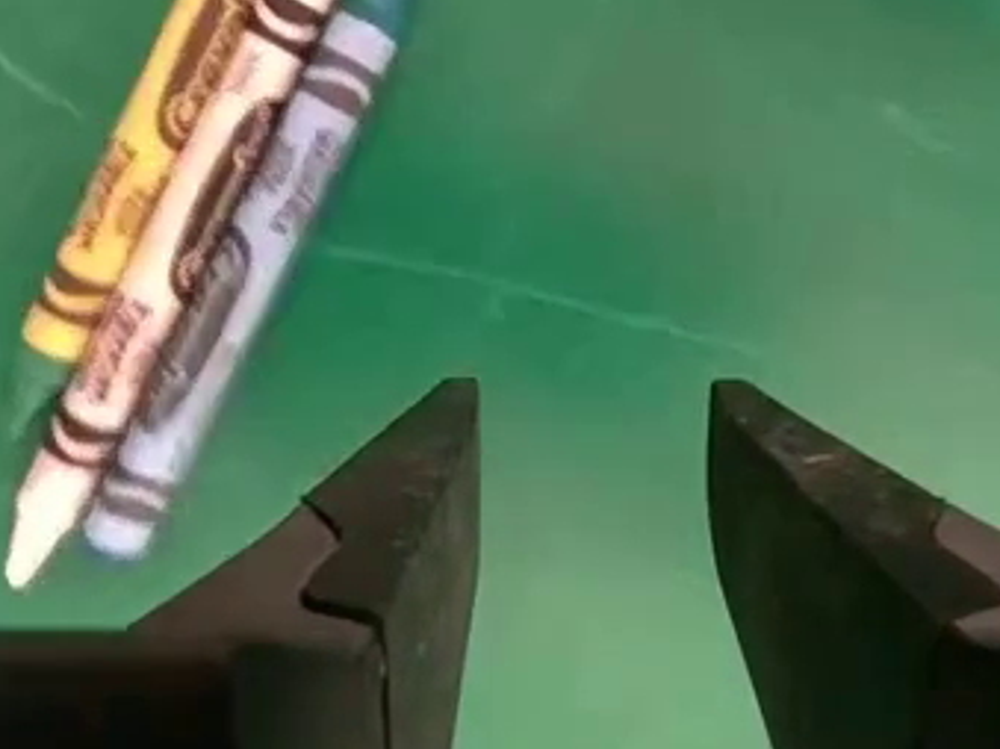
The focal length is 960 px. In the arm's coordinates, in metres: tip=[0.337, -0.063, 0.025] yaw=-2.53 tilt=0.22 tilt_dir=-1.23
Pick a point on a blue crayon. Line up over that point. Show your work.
Blue crayon: pixel (210, 346)
Going straight down, the gripper lands at: (582, 365)
Offset right in the image ≈ -0.050 m
Offset up in the image ≈ 0.006 m
Image right, in the arm's axes = (cos(yaw), sin(yaw)) = (cos(-2.53), sin(-2.53)) = (-0.819, -0.574)
Image up, in the arm's axes = (-sin(yaw), cos(yaw)) = (0.574, -0.819)
Move = offset right × image right + offset up × image up = -0.050 × (-0.819, -0.574) + 0.006 × (0.574, -0.819) = (0.044, 0.024) m
New position = tip + move = (0.337, -0.063) + (0.044, 0.024) = (0.381, -0.039) m
Length of the move = √(0.044² + 0.024²) = 0.050 m
Lined up before the move (within 0.02 m)? 0.050 ≥ 0.02, so no
